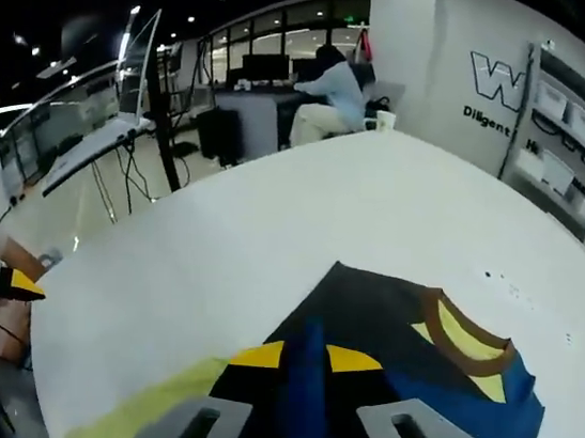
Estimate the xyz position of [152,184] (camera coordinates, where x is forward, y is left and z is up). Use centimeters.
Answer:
(200.1, 144.4, 39.2)

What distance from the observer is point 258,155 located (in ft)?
7.092

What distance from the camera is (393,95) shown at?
160.1 centimetres

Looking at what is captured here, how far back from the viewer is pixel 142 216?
321 millimetres

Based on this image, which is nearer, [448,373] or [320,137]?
[448,373]

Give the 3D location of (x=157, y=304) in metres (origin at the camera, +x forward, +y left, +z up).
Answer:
(0.196, 0.144, -0.087)

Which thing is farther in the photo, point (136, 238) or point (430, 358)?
point (136, 238)

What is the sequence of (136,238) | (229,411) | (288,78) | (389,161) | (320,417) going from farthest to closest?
1. (288,78)
2. (389,161)
3. (136,238)
4. (320,417)
5. (229,411)

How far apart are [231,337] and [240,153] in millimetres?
2370

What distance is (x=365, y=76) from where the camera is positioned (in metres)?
1.839

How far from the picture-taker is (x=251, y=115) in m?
1.967

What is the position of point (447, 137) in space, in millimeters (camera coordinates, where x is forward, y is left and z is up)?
(1813, -1560, 887)

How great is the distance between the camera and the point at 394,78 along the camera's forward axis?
1767 millimetres

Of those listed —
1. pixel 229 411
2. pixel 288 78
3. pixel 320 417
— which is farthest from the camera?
pixel 288 78

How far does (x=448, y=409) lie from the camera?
10.1cm

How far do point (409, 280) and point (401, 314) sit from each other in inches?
2.06

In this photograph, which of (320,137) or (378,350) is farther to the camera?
(320,137)

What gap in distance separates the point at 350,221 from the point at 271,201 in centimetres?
12.3

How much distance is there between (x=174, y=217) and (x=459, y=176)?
2.198ft

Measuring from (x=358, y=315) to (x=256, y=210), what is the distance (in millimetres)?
205

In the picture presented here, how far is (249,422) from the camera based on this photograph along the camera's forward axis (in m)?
0.045

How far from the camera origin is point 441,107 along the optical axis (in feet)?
5.662

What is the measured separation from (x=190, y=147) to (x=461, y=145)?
3168mm
